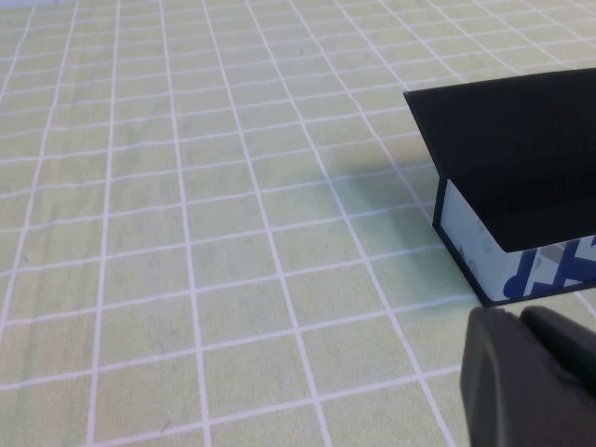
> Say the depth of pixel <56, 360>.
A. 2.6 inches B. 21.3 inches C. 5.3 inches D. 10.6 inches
D.
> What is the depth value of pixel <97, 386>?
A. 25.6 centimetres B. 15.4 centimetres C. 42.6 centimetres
A.
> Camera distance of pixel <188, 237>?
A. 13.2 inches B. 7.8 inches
A.
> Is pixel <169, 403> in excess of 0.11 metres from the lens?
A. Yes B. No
A.
